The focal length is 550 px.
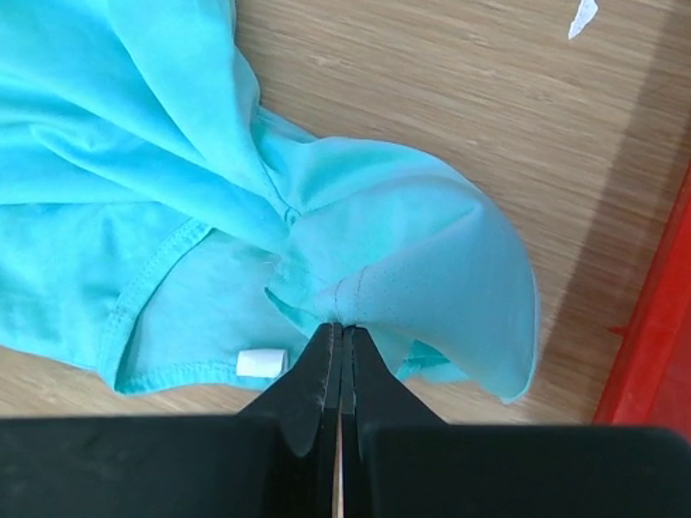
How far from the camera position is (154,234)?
1.085ft

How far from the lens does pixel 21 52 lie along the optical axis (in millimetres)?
331

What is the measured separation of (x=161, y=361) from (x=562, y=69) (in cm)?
28.2

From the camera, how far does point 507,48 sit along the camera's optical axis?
1.028ft

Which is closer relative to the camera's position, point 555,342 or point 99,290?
point 555,342

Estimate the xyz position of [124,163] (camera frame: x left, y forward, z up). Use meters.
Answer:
(0.128, 0.322, 0.055)

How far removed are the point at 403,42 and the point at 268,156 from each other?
107mm

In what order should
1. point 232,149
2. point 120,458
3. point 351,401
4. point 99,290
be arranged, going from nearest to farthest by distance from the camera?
1. point 120,458
2. point 351,401
3. point 232,149
4. point 99,290

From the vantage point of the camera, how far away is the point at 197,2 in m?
0.30

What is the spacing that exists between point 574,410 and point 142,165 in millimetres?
275

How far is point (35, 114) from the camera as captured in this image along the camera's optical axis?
0.33m

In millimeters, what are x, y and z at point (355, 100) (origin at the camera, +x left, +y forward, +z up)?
(-6, 324, 92)

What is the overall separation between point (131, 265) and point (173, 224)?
0.116ft

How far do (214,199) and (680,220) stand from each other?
0.23 m

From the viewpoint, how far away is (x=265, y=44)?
337 millimetres

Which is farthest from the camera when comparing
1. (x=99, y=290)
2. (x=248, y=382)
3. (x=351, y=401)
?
(x=99, y=290)

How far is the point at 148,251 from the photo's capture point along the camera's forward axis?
1.083ft

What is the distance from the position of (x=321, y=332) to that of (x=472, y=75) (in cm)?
23.0

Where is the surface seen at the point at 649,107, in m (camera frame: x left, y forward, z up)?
(-0.165, 0.297, 0.082)

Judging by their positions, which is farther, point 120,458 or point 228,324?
point 228,324

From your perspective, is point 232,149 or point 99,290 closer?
point 232,149

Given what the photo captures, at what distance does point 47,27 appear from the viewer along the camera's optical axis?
33.6 cm

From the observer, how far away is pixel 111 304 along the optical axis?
1.067ft
